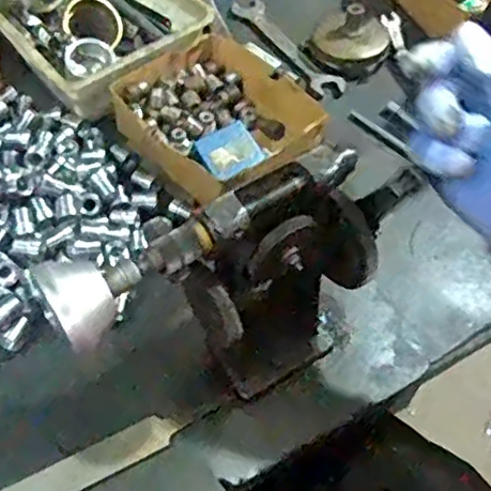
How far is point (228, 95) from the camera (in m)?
0.59
